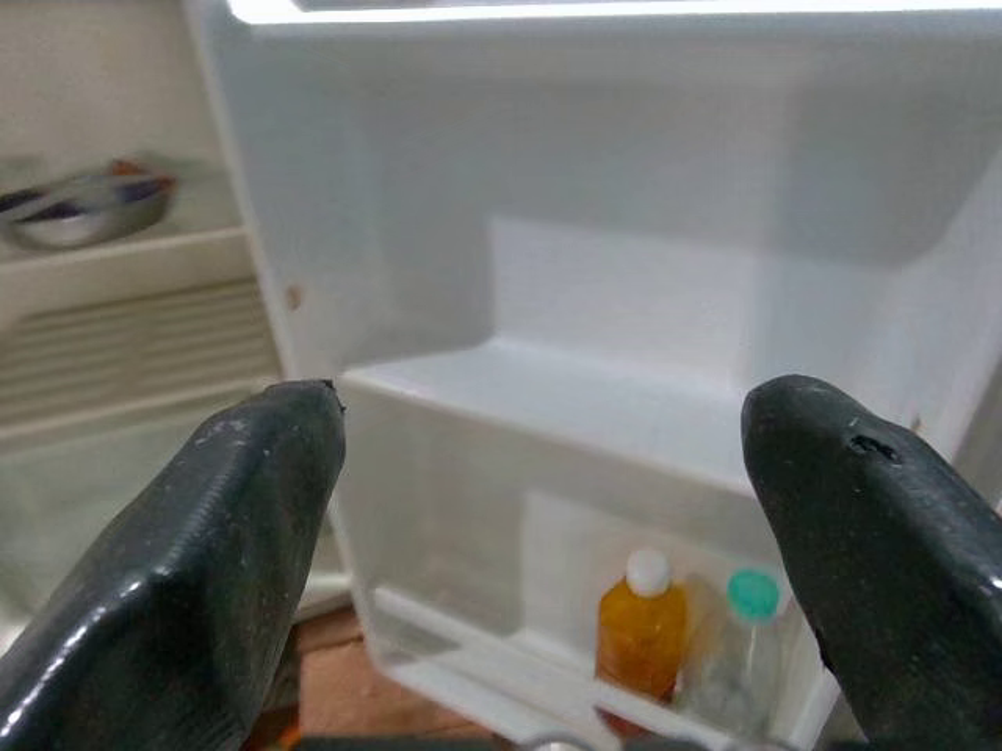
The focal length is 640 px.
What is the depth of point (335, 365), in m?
0.437
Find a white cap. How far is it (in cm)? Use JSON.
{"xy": [648, 570], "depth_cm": 47.4}
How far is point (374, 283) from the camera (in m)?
0.446
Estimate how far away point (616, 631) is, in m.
0.501
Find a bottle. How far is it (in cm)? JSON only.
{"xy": [642, 614], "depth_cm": 48.2}
